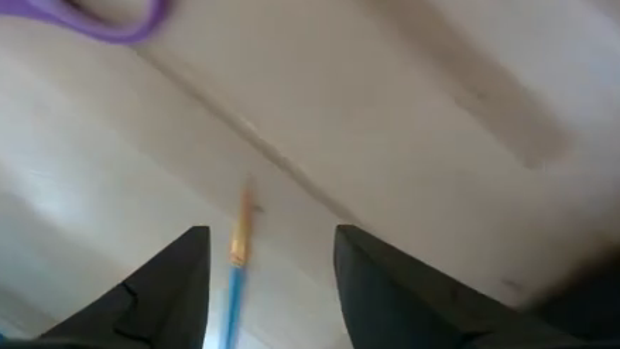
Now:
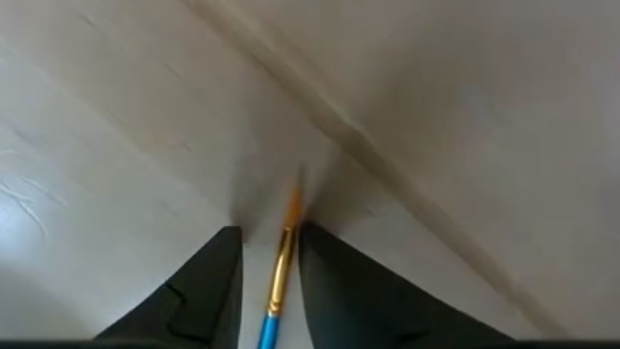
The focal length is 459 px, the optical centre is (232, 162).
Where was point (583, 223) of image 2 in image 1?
[419, 200]
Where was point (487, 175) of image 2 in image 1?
[359, 173]
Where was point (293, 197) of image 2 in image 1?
[251, 187]
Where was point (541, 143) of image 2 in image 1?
[386, 155]
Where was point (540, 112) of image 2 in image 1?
[382, 138]
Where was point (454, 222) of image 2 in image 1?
[345, 201]
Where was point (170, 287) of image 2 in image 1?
on the gripper
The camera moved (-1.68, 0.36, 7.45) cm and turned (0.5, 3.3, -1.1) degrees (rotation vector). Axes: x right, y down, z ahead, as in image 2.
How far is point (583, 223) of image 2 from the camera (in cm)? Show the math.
In image 1: (419, 200)
Lens distortion: small
With the camera's turn undone = (419, 200) rotated by (-0.5, -3.3, 1.1) degrees = (388, 206)
Disparity in x = 388 - 583 = -195 px
Pixels from centre = 388 - 232 = 156 px
Depth = (focal length * move right - pixels from centre * move ahead) / disparity = (459 * (-1.68) - 156 * 7.45) / (-195) = (-771.12 - 1162.2) / (-195) = -1933.32 / (-195) = 9.9 cm
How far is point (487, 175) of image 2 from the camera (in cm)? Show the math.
In image 1: (359, 173)
Lens distortion: small
With the camera's turn undone = (359, 173) rotated by (-0.5, -3.3, 1.1) degrees = (331, 179)
Disparity in x = 331 - 487 = -156 px
Pixels from centre = 331 - 232 = 99 px
Depth = (focal length * move right - pixels from centre * move ahead) / disparity = (459 * (-1.68) - 99 * 7.45) / (-156) = (-771.12 - 737.55) / (-156) = -1508.67 / (-156) = 9.7 cm
